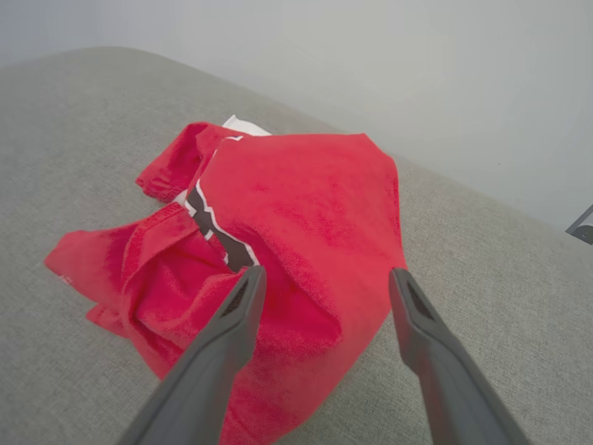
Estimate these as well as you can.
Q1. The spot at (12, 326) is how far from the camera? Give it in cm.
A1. 19.9 cm

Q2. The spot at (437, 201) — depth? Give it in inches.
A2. 12.4 in

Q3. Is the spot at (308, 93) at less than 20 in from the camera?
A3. no

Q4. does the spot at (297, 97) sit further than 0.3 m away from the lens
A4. yes

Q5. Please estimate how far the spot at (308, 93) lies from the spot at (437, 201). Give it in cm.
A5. 42.3 cm

